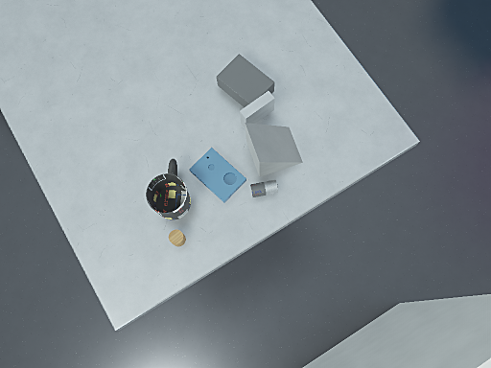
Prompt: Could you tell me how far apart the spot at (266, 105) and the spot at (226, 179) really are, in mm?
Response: about 161 millimetres

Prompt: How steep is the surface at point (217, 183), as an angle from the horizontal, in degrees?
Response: about 0°

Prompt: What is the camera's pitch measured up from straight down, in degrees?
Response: about 15°

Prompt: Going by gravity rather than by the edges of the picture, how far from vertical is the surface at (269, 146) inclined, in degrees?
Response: about 44°

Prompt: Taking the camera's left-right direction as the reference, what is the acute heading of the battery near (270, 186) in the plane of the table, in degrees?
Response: about 11°

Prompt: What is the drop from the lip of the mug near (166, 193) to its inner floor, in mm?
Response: about 68 millimetres

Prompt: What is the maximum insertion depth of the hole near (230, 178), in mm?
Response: about 8 millimetres

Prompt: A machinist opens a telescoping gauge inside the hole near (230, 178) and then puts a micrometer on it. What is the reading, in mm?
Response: about 25 millimetres

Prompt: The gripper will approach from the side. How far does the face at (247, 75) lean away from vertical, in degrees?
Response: about 90°

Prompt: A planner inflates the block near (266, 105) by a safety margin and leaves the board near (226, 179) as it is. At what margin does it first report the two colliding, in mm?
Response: about 77 millimetres

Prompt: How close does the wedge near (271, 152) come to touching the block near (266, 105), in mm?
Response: about 22 millimetres

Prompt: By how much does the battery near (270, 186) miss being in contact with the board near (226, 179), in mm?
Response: about 13 millimetres

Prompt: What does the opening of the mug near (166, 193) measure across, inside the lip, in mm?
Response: about 71 millimetres

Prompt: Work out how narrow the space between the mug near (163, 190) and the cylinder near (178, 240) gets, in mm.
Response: about 23 millimetres

